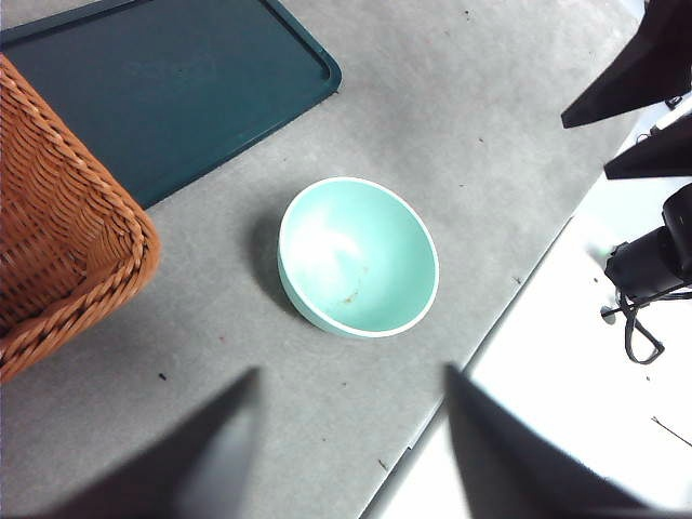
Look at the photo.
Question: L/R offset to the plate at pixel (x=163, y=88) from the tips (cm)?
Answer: The side offset from the fingertips to the plate works out to 15cm to the left.

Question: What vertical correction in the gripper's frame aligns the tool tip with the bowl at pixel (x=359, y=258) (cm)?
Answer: The gripper's vertical error to the bowl at pixel (x=359, y=258), expressed in its own frame, is 7cm down.

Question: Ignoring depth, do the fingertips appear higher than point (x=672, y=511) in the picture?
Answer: Yes.

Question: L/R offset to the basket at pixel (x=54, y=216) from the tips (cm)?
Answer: The side offset from the fingertips to the basket works out to 18cm to the left.

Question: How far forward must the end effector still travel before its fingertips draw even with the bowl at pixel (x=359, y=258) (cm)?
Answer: Projected onto the approach axis, the distance from the fingertips to the bowl comes to 27cm.

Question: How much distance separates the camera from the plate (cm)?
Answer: The plate lies at roughly 39cm from the camera.

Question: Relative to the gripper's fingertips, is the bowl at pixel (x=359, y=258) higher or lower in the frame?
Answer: In the frame, the bowl at pixel (x=359, y=258) appears higher than the gripper's fingertips.

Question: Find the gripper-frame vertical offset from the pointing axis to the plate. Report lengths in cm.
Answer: In the gripper frame, the vertical correction needed to align with the plate is 6cm up.

